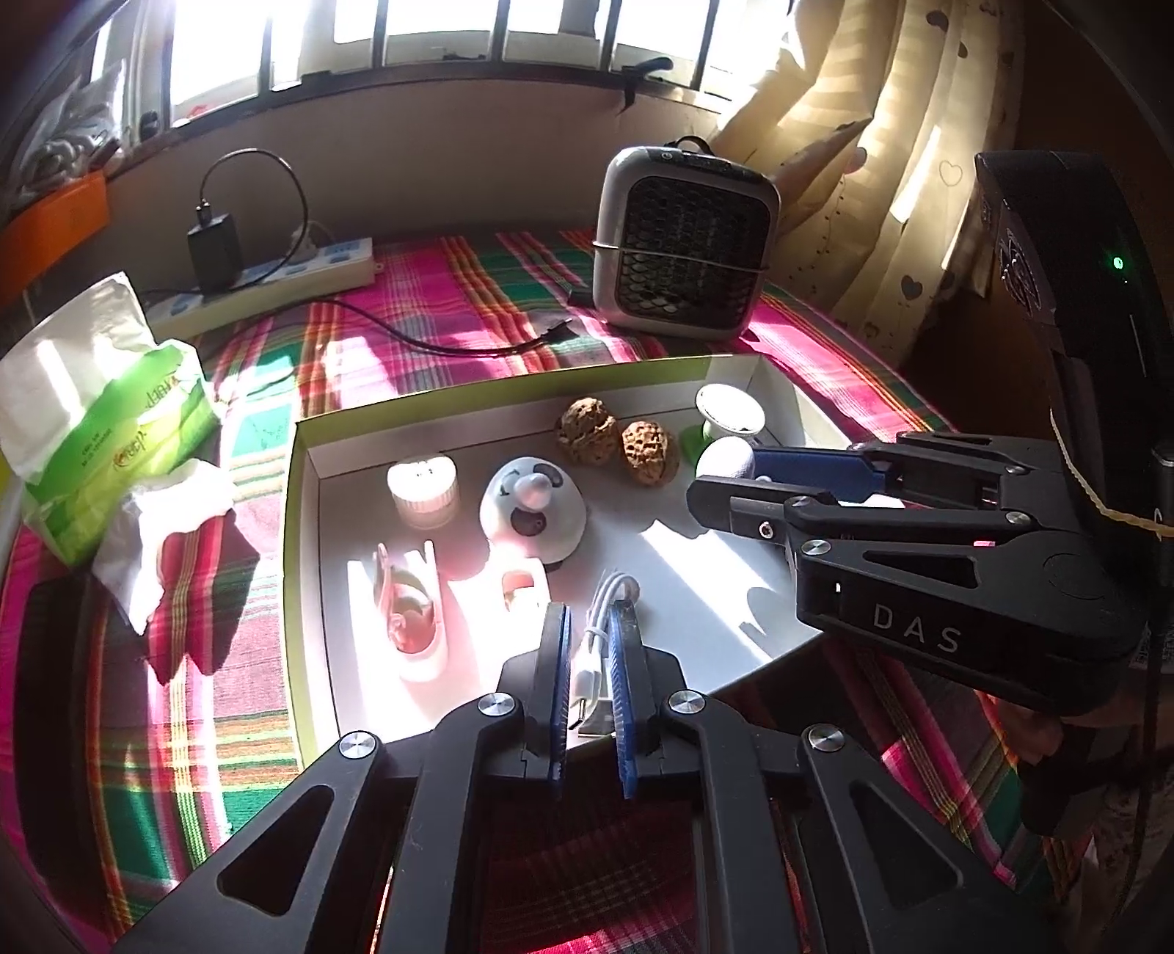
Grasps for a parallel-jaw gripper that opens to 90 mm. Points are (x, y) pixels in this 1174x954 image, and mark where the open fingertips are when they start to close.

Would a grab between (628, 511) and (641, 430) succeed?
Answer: Yes

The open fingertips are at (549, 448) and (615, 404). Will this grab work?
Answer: No

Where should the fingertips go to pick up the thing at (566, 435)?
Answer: [[613, 503], [682, 454]]

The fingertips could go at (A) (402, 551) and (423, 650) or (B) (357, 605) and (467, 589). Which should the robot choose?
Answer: B

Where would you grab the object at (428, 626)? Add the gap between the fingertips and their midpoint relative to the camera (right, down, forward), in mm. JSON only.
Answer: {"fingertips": [[358, 619], [471, 613]], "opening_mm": 42, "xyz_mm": [-60, 41, 145]}

